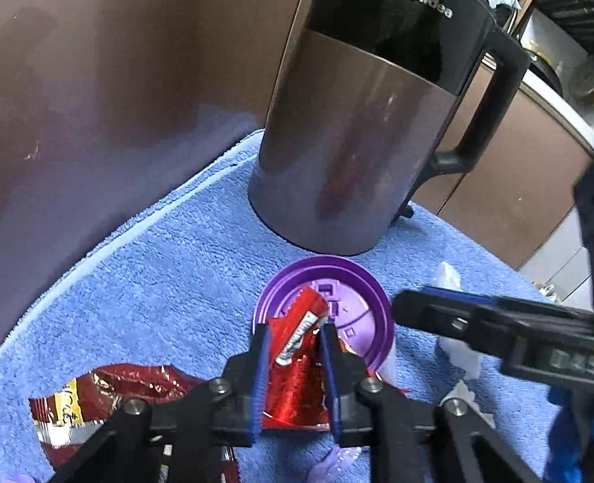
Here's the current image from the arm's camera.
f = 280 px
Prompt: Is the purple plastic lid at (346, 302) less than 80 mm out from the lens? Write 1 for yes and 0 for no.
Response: 0

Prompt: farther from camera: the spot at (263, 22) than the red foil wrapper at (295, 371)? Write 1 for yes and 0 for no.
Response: 1

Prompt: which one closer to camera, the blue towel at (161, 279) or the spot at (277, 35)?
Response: the blue towel at (161, 279)

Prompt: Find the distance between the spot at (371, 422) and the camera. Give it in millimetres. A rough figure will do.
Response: 63 mm

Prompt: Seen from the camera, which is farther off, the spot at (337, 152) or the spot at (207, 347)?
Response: the spot at (337, 152)

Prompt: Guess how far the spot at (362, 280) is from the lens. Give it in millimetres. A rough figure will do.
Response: 173 mm

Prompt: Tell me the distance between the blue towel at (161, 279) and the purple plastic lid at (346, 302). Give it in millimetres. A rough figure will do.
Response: 128 mm

